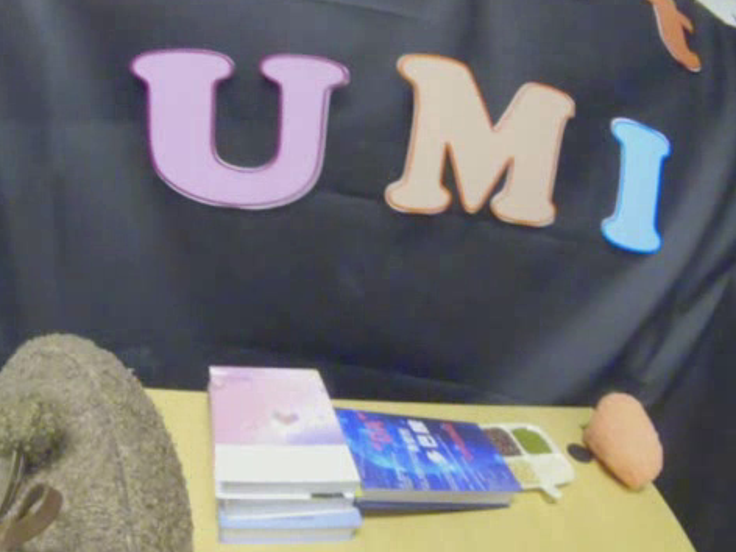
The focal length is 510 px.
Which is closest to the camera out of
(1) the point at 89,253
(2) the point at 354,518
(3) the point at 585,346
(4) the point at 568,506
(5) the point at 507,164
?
(2) the point at 354,518

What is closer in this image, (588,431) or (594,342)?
(588,431)

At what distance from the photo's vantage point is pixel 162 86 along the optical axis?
0.728 m

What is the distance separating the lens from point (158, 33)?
0.696m

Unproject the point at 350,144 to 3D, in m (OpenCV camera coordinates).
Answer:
(-0.015, -0.248, 0.826)

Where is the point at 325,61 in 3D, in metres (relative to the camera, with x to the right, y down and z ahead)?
(-0.034, -0.401, 0.771)

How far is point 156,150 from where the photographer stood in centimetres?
75.9

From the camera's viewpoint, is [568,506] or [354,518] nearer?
[354,518]

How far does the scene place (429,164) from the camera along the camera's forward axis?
86.5 centimetres

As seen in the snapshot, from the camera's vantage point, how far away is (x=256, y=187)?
32.17 inches

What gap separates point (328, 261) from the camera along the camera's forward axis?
0.884m

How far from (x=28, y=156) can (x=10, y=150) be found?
0.037 m

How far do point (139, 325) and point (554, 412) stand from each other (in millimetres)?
853

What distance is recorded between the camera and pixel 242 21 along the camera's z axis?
71.9 centimetres

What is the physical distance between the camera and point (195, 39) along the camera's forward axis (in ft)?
2.342

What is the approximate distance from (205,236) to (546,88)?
71.3 cm

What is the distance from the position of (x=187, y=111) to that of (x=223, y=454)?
598 millimetres

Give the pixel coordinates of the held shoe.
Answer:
(72, 491)
